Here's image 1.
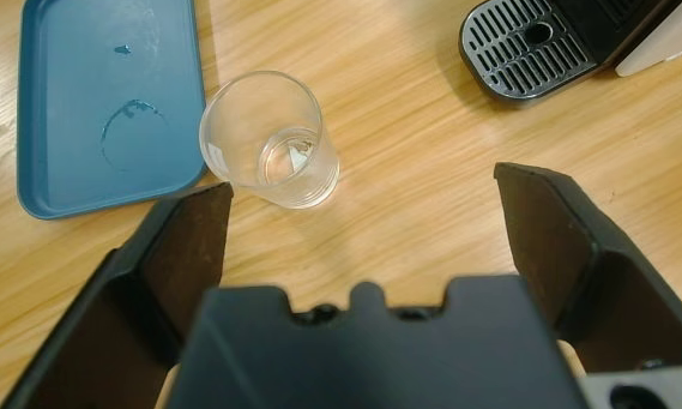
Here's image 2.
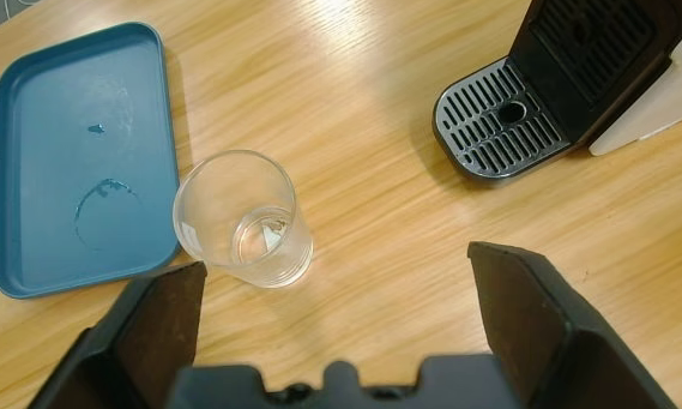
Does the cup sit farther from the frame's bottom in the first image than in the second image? yes
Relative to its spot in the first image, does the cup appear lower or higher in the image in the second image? lower
